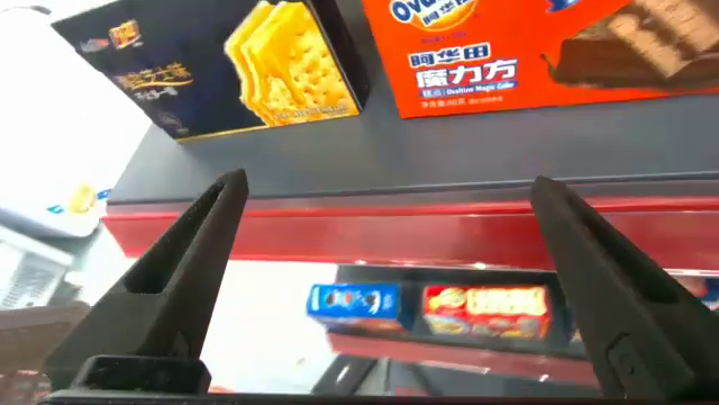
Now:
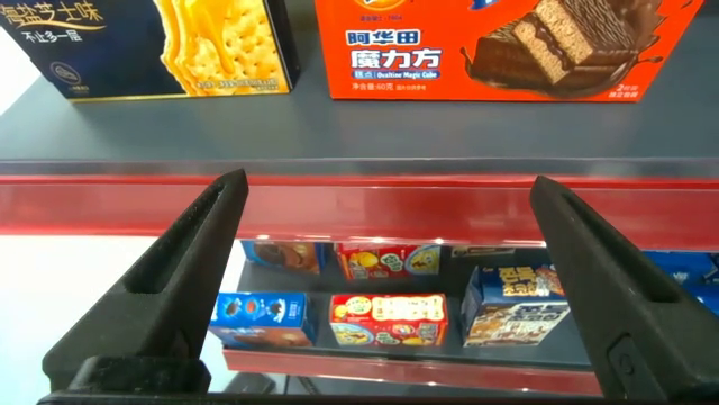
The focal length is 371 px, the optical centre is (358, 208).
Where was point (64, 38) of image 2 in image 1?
[165, 94]
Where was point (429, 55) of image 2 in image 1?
[503, 66]
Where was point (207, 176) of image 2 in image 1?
[287, 207]
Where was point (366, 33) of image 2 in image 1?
[430, 54]
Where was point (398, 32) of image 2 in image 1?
[464, 48]
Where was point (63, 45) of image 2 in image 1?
[165, 99]
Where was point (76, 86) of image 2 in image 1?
[179, 128]
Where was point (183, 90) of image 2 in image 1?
[263, 122]
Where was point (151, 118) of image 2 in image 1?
[239, 152]
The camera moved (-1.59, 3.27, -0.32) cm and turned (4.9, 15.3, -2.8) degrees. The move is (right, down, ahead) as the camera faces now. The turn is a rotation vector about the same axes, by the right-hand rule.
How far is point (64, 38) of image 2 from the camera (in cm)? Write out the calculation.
Match in image 1: (165, 94)
Lens distortion: small
Without the rotation = (165, 94) rotated by (-4.9, -15.3, 2.8) degrees = (29, 95)
Disparity in y = 95 - 38 = 57 px
Pixels from centre = 95 - 208 = -113 px
Depth = (focal length · move down - pixels from centre · move ahead) / disparity = (371 · 3.27 - (-113) · (-0.32)) / 57 = (1213.17 - 36.16) / 57 = 1177.01 / 57 = 20.6 cm
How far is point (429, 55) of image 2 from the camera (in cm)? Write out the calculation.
Match in image 1: (503, 66)
Lens distortion: small
Without the rotation = (503, 66) rotated by (-4.9, -15.3, 2.8) degrees = (400, 113)
Disparity in y = 113 - 55 = 58 px
Pixels from centre = 113 - 208 = -95 px
Depth = (focal length · move down - pixels from centre · move ahead) / disparity = (371 · 3.27 - (-95) · (-0.32)) / 58 = (1213.17 - 30.4) / 58 = 1182.77 / 58 = 20.4 cm
